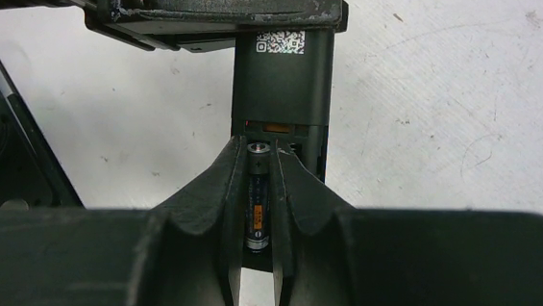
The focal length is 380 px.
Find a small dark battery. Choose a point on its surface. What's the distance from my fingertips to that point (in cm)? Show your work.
Where the fingertips would meet: at (257, 147), depth ≈ 14.9 cm
Small dark battery: at (258, 209), depth ≈ 14.2 cm
Forward = object depth - fingertip depth = 14.2 - 14.9 = -0.7 cm
Right of the fingertips ≈ 0.0 cm
Down from the fingertips ≈ 2.2 cm
Straight-line distance = √(forward² + right² + down²) = √((-0.7)² + 0.0² + 2.2²) = 2.3 cm
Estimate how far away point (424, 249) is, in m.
0.03
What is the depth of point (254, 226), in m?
0.14
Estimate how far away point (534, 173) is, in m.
0.31
